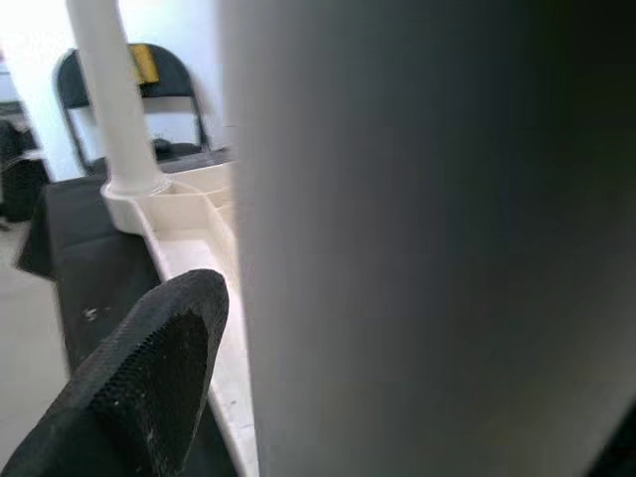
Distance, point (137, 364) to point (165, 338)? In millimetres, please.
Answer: 6 millimetres
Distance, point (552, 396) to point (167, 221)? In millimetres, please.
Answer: 318 millimetres
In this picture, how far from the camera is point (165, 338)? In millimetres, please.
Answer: 66 millimetres
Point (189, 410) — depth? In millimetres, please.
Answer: 74 millimetres
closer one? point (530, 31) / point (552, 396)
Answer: point (530, 31)
